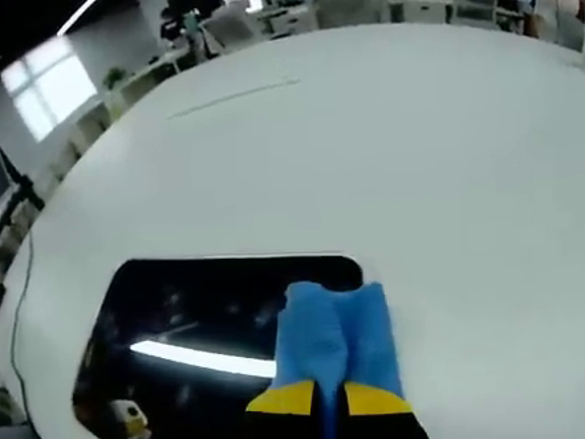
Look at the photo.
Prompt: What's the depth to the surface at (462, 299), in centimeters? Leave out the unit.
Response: 13.1

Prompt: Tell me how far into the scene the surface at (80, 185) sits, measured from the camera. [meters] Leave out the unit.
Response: 0.510

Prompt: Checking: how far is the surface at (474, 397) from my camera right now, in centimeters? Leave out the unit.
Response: 9.3

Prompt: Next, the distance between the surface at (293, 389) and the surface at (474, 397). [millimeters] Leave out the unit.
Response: 91

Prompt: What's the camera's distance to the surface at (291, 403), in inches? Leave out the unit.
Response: 3.1

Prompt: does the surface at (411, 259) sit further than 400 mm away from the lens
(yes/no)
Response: no

